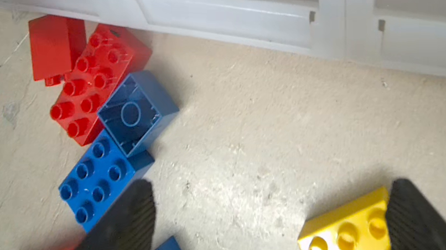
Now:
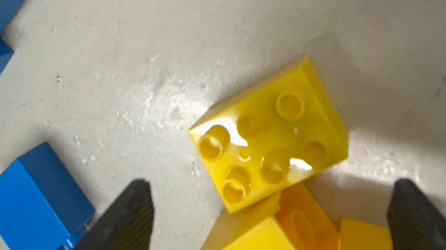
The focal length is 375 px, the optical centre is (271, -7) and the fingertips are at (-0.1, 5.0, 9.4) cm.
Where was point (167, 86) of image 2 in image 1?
[273, 199]
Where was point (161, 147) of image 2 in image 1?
[265, 249]
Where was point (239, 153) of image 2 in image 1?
out of view
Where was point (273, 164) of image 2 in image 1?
out of view
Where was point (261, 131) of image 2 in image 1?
[353, 245]
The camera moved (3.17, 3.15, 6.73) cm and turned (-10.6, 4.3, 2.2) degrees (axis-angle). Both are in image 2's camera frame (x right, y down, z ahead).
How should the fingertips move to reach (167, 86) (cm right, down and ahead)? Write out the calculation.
In image 1: (273, 199)
Lens distortion: small
Without the rotation = (273, 199) rotated by (10.6, -4.3, -2.2) degrees = (252, 117)
Shift in x = 252 - 167 = 85 px
Pixels from centre = 252 - 271 = -19 px
Depth = (focal length × move right - pixels from centre × move ahead) / shift = (375 × 3.17 - (-19) × 6.73) / 85 = (1188.75 - (-127.87)) / 85 = 1316.62 / 85 = 15.5 cm
Right of the camera ≈ -4.3 cm
Down from the camera ≈ 3.6 cm
From the fingertips = (right, down, depth) - fingertips = (-4.3, 3.6, 15.5) - (-0.1, 5.0, 9.4) = (-4.2, -1.4, 6.1) cm
Would the fingertips close on that exact spot? no
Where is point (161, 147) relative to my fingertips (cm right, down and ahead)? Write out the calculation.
In image 1: (265, 249)
Lens distortion: small
Without the rotation = (265, 249) rotated by (10.6, -4.3, -2.2) degrees = (246, 159)
Shift in x = 246 - 161 = 85 px
Pixels from centre = 246 - 271 = -25 px
Depth = (focal length × move right - pixels from centre × move ahead) / shift = (375 × 3.17 - (-25) × 6.73) / 85 = (1188.75 - (-168.25)) / 85 = 1357 / 85 = 16.0 cm
Right of the camera ≈ -4.7 cm
Down from the camera ≈ 6.2 cm
From the fingertips = (right, down, depth) - fingertips = (-4.7, 6.2, 16.0) - (-0.1, 5.0, 9.4) = (-4.6, 1.2, 6.6) cm
Would the fingertips close on that exact spot? no
